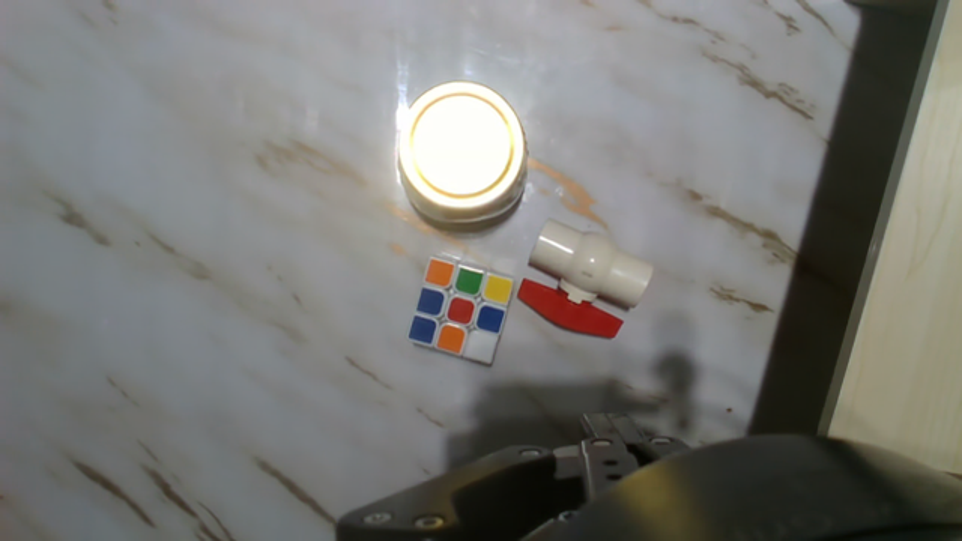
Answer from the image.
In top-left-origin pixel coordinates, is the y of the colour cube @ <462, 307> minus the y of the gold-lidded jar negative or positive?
Positive
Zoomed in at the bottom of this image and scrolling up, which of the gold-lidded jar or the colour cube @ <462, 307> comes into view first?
The colour cube
